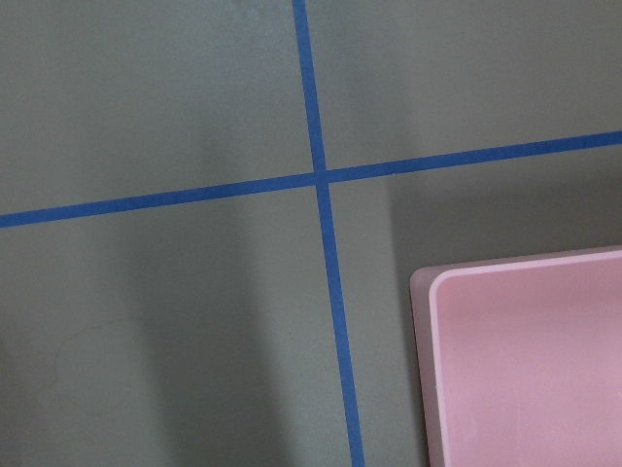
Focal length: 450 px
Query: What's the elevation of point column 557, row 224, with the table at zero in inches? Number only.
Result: 0.0
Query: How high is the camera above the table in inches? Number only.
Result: 13.9
